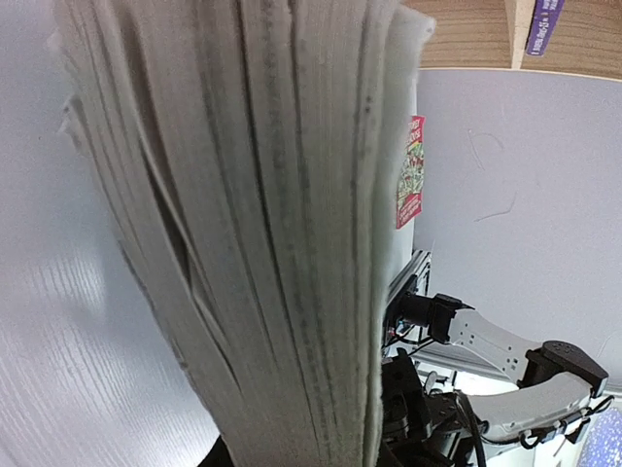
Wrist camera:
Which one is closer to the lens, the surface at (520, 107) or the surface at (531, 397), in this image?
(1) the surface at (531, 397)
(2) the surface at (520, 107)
(1)
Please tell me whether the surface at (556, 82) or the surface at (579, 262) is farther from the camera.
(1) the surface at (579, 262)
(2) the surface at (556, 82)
(1)
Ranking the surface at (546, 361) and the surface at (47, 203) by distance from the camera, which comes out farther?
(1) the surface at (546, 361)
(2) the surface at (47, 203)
(1)
